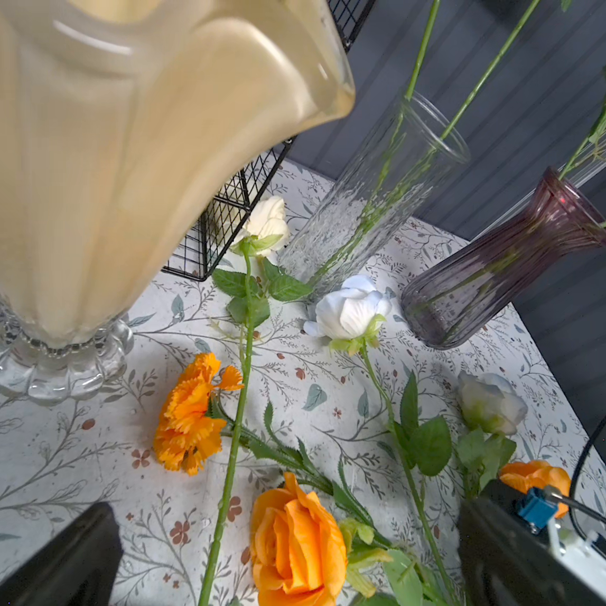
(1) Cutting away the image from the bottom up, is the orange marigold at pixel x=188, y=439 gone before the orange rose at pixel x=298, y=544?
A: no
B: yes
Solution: A
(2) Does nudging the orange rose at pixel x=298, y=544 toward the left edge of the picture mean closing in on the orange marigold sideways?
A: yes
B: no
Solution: A
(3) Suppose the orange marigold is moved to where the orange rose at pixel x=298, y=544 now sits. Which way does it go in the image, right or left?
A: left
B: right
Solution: B
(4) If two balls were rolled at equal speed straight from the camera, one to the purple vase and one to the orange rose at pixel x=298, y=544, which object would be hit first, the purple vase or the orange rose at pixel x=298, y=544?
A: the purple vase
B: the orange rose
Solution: B
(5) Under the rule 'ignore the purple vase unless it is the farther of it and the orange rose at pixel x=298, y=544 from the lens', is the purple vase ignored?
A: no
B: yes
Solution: A
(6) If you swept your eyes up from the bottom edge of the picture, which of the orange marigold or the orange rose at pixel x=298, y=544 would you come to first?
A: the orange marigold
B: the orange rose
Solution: B
